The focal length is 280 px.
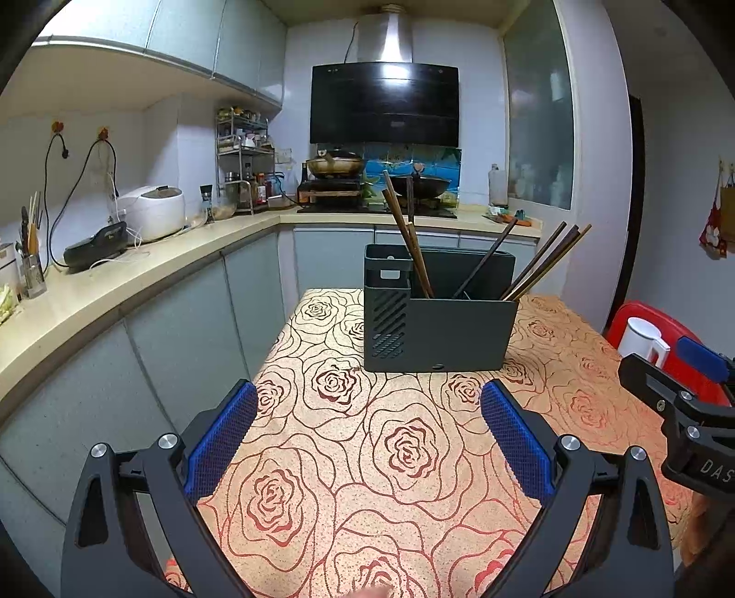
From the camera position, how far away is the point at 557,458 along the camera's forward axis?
0.058 meters

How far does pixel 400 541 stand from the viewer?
17.4cm

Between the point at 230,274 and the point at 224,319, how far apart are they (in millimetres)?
149

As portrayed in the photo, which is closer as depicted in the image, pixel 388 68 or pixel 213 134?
pixel 213 134

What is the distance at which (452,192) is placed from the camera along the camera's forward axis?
156.8 centimetres

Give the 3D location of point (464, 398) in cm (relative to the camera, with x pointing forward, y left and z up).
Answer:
(33.8, -12.6, -12.0)

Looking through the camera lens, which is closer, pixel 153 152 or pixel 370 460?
pixel 370 460

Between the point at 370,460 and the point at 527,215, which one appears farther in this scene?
the point at 527,215

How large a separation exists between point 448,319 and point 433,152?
149.2 cm

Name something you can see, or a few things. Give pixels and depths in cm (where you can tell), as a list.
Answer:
- rice cooker (151,210): 75.3 cm
- dark grey utensil holder (438,322): 35.5 cm
- rose-patterned table (367,459): 25.9 cm
- kitchen counter (114,286)

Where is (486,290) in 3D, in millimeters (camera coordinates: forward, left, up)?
(378, -170, 21)

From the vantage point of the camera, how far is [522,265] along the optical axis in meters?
1.158

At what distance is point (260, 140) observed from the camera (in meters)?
1.354

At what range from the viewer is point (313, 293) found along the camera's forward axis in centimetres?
64.4

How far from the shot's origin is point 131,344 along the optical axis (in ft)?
1.474

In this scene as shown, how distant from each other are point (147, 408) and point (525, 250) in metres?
1.477

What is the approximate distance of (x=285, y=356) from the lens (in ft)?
1.378

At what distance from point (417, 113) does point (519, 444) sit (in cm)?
166.3
